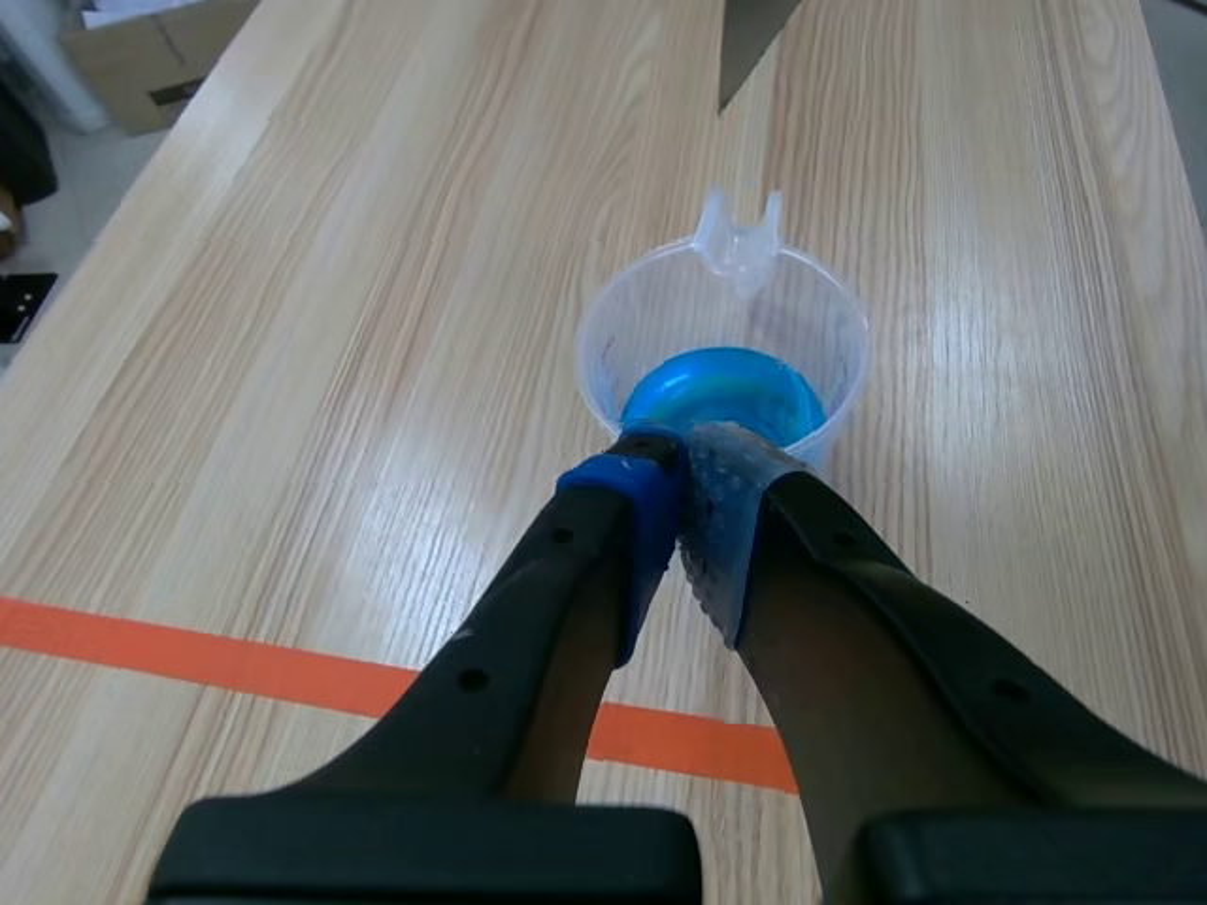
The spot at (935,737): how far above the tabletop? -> Its height is 8.3 inches.
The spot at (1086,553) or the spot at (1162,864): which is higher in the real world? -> The spot at (1162,864) is higher.
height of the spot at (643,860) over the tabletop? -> Its height is 9.1 inches.
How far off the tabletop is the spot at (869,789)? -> It's 7.7 inches up.
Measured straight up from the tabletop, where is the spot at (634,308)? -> Its height is 3.0 inches.
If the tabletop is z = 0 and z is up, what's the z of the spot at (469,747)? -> It's 8.6 inches up.
